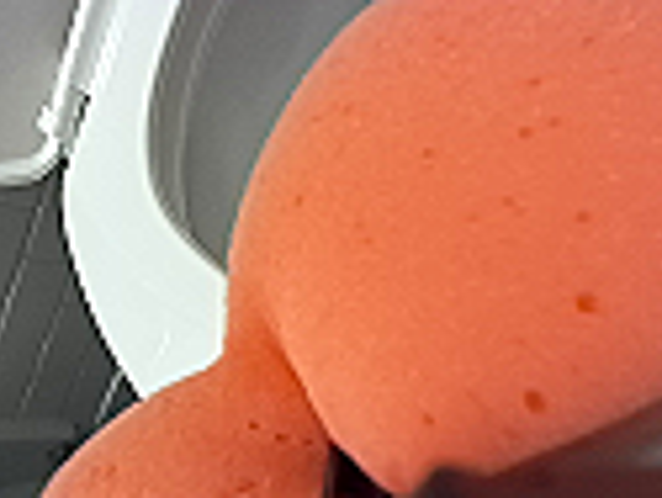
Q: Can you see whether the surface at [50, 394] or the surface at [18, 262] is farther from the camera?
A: The surface at [50, 394].
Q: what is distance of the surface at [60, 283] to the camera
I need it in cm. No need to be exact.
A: 74 centimetres.
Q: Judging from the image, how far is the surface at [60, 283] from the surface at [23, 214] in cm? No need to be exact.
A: 14 centimetres.
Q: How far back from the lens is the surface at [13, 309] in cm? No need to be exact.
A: 71 centimetres.
